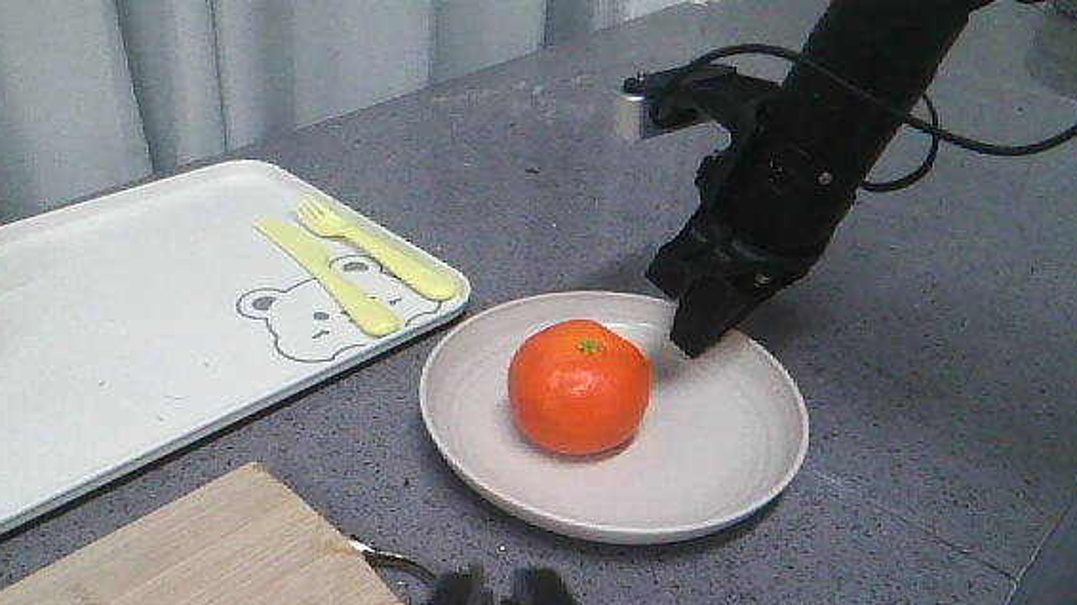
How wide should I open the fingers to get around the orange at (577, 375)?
About 0.069 m
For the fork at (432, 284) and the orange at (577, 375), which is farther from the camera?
The fork
